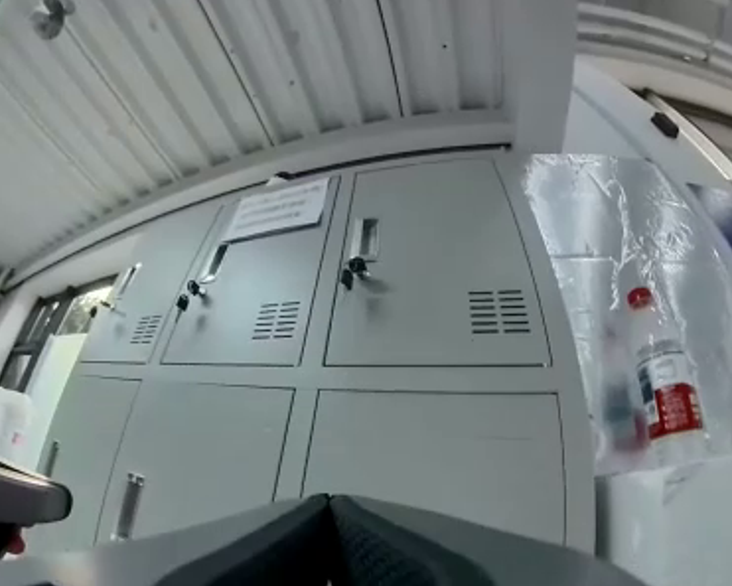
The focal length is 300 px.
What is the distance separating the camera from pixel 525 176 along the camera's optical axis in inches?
24.32

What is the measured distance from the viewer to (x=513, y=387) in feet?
0.958

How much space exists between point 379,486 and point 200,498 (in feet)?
0.720

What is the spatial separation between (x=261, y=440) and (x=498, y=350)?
0.291 metres

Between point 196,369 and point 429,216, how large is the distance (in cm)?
43.0

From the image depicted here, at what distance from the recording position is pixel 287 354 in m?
0.371

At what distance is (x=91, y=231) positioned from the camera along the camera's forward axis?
1891 mm

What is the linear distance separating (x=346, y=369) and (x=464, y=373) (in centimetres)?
13.4

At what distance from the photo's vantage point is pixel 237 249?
54.1cm

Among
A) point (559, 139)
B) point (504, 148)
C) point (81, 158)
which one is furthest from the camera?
point (81, 158)

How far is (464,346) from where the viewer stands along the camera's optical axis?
1.090 ft

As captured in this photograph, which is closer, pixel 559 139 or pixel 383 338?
pixel 383 338

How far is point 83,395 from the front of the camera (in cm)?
40.7

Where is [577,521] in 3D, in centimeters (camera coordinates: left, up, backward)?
(-20.5, -19.6, -19.9)

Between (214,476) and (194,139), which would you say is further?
(194,139)

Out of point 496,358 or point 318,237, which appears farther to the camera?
point 318,237

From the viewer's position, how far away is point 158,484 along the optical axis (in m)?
0.281

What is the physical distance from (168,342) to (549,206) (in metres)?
0.746

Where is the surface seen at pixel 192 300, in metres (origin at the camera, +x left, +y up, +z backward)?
(0.311, -0.006, -0.484)

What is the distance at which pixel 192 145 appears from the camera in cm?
161.1

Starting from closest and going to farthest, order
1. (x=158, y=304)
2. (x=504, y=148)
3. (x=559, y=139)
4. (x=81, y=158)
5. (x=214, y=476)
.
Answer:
(x=214, y=476) → (x=158, y=304) → (x=559, y=139) → (x=504, y=148) → (x=81, y=158)

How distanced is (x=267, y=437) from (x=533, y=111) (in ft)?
5.090

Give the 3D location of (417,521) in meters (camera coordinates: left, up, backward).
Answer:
(-0.018, -0.069, -0.075)
